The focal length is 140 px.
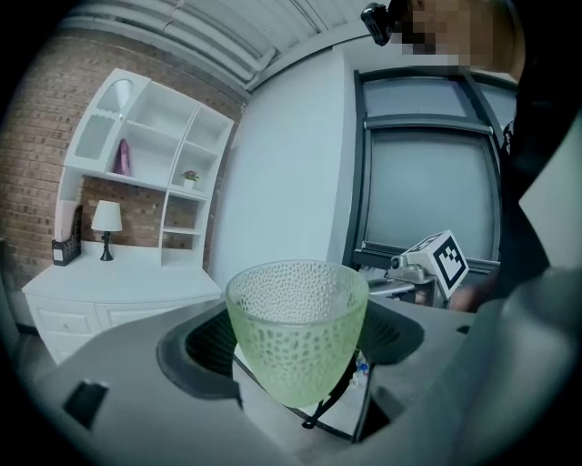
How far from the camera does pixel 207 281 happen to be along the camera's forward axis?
2.295 feet

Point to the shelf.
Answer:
(149,160)

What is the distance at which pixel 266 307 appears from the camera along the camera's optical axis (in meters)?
0.094

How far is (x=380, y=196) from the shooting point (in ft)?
2.292

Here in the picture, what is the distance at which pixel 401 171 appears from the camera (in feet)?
2.081

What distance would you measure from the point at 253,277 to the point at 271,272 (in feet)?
0.045

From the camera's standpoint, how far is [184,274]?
26.94 inches

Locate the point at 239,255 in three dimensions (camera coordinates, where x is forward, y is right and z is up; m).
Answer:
(0.875, -0.355, -0.160)

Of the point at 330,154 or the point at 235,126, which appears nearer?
the point at 330,154

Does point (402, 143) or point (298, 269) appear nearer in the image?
point (298, 269)

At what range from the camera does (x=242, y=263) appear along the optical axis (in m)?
0.847

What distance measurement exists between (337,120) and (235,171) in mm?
875

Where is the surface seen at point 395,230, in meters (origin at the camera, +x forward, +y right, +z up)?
(0.643, 0.554, 0.003)

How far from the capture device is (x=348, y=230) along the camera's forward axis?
683mm

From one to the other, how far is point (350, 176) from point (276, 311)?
0.712 metres

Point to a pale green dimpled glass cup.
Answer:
[296,327]

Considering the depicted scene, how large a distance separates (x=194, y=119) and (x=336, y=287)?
1.185 m

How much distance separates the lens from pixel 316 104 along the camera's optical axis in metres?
0.615

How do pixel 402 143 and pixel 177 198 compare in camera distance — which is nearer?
pixel 402 143
